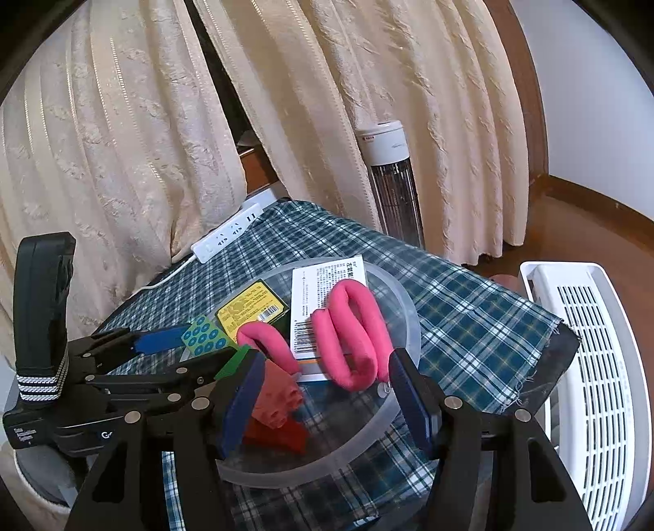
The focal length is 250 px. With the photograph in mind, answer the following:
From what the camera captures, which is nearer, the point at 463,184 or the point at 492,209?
the point at 463,184

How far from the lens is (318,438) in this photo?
15.5cm

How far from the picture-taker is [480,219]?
3.271ft

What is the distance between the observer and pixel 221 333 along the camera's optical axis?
17.2 cm

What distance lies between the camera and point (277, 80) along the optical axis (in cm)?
43.3

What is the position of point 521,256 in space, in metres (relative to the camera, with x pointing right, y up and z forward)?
(1.104, 0.170, 1.120)

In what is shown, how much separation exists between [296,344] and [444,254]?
0.881 metres

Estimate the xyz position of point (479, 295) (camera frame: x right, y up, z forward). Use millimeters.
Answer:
(133, -8, 192)

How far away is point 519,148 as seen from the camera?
79.8 centimetres

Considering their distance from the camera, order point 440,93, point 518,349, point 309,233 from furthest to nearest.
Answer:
1. point 440,93
2. point 309,233
3. point 518,349

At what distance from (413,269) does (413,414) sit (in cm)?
19.3

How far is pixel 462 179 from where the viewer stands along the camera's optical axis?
81.8 centimetres

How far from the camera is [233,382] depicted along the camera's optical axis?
8.9 centimetres

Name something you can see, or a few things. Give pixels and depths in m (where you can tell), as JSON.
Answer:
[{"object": "green-and-pink brick", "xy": [278, 400], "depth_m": 0.124}, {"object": "white slatted appliance", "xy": [593, 368]}, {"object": "red brick", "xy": [282, 435], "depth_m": 0.133}]

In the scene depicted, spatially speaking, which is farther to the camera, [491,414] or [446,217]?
[446,217]

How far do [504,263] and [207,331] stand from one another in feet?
4.721

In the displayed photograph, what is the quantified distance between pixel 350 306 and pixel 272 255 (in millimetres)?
245

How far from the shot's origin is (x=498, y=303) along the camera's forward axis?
17.7 cm
